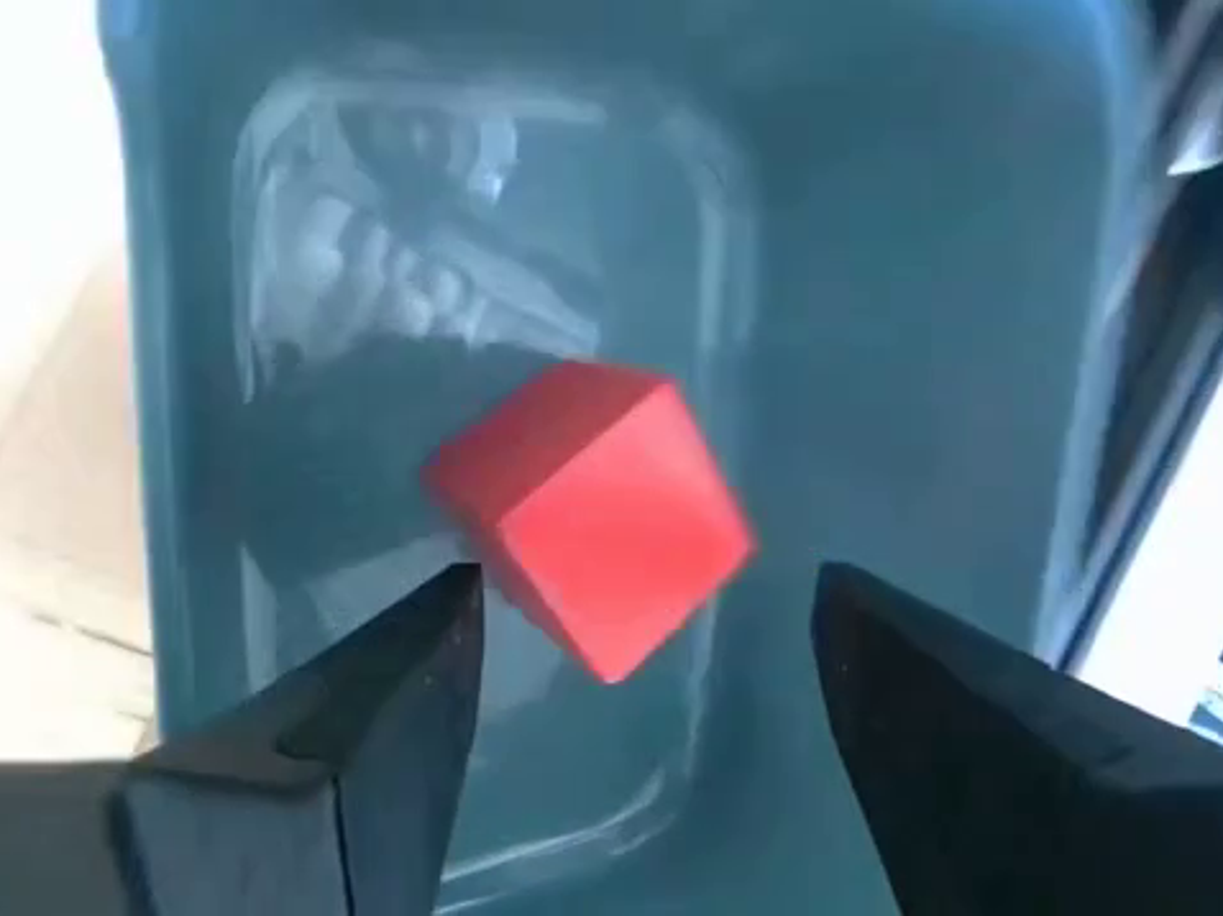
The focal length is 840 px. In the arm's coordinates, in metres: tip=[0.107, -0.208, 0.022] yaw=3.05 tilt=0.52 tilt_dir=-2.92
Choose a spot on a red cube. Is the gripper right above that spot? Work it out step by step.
Red cube: at (594, 518)
Where the gripper would land: (634, 593)
Error right in the image ≈ -0.006 m
Error up in the image ≈ 0.011 m
Image right, in the arm's axes = (cos(yaw), sin(yaw)) = (cos(3.05), sin(3.05)) = (-0.996, 0.091)
Image up, in the arm's axes = (-sin(yaw), cos(yaw)) = (-0.091, -0.996)
Move = error right × image right + error up × image up = -0.006 × (-0.996, 0.091) + 0.011 × (-0.091, -0.996) = (0.005, -0.012) m
Target = tip + move = (0.107, -0.208) + (0.005, -0.012) = (0.112, -0.220) m
Length of the move = √(0.005² + (-0.012)²) = 0.013 m
Lined up (within 0.02 m)? 0.013 < 0.02, so yes
